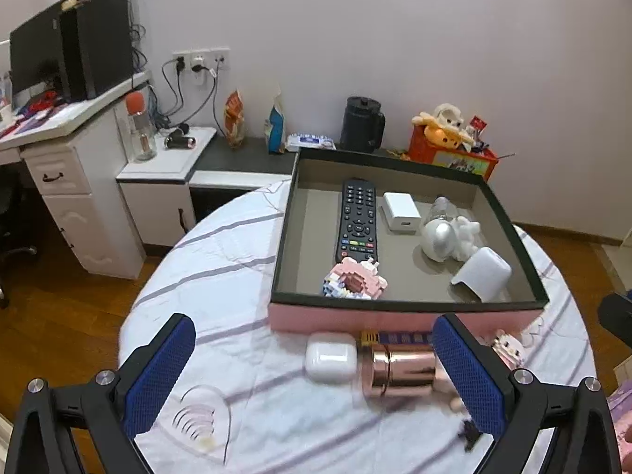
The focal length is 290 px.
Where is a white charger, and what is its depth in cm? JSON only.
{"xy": [400, 211], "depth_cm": 34.6}
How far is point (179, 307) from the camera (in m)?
0.250
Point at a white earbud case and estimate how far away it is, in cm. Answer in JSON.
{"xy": [330, 355], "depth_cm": 21.8}
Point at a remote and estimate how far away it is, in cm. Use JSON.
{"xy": [357, 220], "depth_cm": 33.6}
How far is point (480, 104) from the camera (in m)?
1.018
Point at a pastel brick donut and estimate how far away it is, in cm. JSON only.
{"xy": [355, 283], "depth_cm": 26.5}
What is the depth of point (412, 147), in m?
1.119
